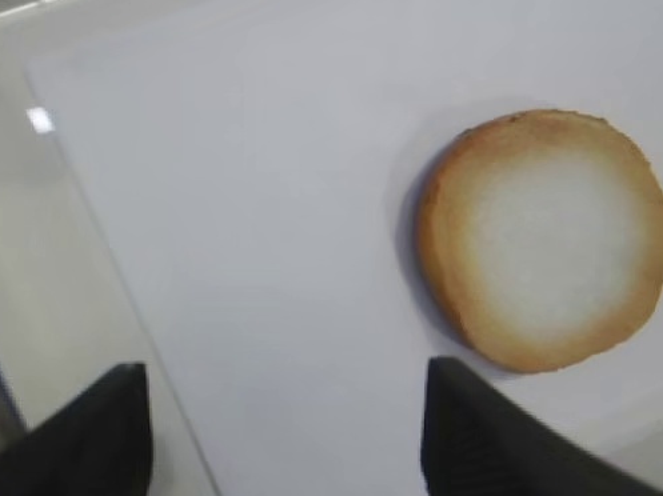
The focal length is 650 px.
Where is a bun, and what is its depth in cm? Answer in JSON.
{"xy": [544, 226], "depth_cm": 25.4}
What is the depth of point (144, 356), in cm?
23.4
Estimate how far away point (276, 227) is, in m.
0.24
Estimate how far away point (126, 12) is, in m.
0.22
